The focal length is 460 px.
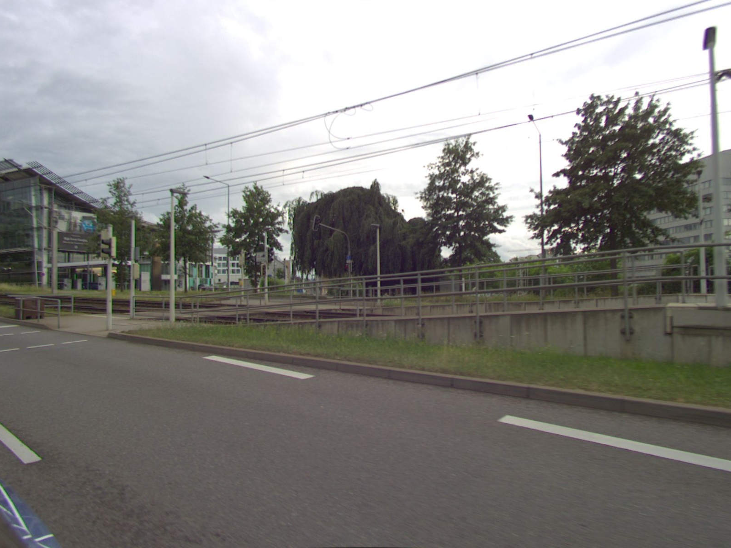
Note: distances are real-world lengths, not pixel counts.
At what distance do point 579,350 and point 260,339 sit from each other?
20.5 feet

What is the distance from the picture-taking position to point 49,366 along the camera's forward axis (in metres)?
8.21

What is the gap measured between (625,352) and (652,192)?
21453 mm

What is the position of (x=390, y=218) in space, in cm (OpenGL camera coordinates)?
(229, 483, -4091)

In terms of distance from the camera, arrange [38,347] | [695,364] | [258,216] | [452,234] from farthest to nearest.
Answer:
[258,216] → [452,234] → [38,347] → [695,364]

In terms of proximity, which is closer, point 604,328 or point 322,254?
point 604,328

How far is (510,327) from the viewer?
26.2 ft

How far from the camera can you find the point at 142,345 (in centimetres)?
1049

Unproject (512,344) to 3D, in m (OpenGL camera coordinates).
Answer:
(2.57, -1.19, -7.92)

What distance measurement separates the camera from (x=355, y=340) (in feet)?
30.2

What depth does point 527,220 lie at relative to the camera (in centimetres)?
3003

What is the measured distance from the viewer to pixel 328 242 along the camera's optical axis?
119ft

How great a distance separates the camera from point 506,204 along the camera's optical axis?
31.5 m

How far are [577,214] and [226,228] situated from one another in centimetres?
3014

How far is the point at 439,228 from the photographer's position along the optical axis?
32.3m

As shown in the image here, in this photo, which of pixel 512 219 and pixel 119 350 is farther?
pixel 512 219

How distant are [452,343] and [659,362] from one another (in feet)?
10.8

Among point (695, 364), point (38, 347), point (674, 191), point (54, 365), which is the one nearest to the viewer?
point (695, 364)

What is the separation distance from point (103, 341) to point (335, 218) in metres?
30.6

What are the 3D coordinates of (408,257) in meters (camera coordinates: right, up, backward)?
(3.43, 1.29, -36.28)

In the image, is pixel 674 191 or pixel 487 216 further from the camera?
pixel 487 216

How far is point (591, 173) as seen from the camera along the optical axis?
27.4 metres

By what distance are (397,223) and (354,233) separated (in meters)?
4.01
